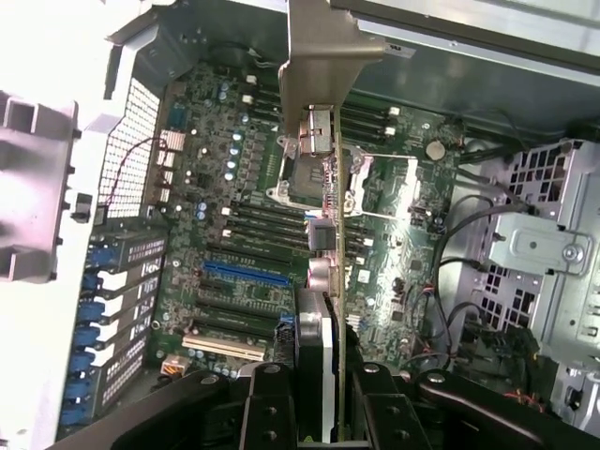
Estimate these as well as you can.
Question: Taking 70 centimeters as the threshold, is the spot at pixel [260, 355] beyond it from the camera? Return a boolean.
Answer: false

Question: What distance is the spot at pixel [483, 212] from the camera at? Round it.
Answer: 34 centimeters

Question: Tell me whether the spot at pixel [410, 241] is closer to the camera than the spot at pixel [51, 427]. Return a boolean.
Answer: false

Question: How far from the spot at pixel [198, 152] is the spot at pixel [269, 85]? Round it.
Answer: 10 centimeters

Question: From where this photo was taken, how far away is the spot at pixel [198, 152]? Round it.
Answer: 38 centimeters

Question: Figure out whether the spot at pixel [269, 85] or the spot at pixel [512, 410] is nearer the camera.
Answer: the spot at pixel [512, 410]

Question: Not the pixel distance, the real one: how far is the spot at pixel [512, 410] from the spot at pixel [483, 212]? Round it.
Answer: 28 centimeters

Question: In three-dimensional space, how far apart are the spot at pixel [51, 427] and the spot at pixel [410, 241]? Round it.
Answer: 34 centimeters

